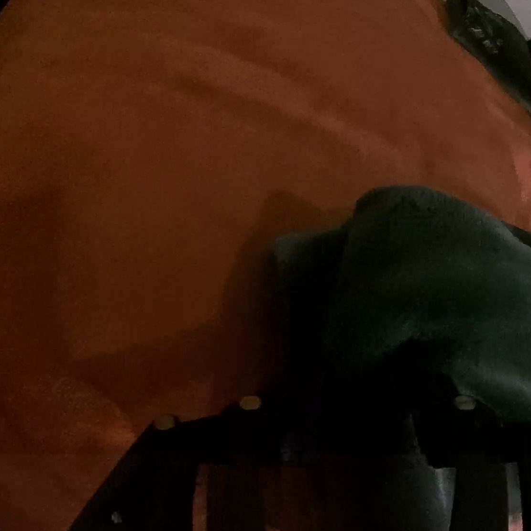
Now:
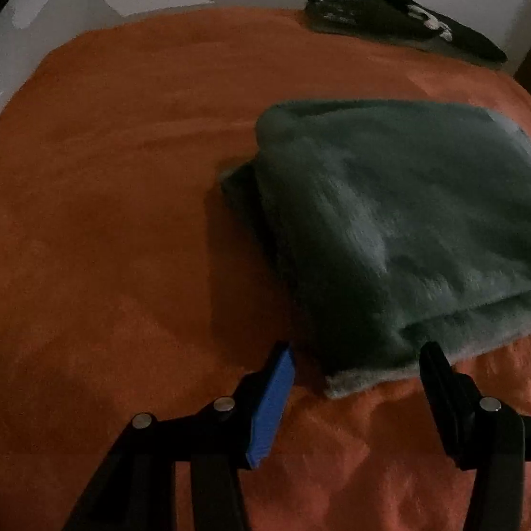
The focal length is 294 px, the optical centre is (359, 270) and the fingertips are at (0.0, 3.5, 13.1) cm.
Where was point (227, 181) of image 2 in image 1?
[285, 255]
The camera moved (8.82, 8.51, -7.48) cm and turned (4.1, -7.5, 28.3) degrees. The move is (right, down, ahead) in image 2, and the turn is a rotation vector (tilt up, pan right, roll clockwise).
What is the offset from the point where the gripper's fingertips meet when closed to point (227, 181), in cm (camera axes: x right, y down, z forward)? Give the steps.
In image 1: (285, 255)
Lens distortion: too large to triangulate
Estimated depth ≈ 21.4 cm
Right of the camera ≈ -10.7 cm
Down from the camera ≈ -7.3 cm
Offset = (right, down, depth) − fingertips = (-10.7, -7.3, 21.4) − (0.0, 3.5, 13.1) = (-10.7, -10.8, 8.3) cm
Would closing now pinch that exact spot? no
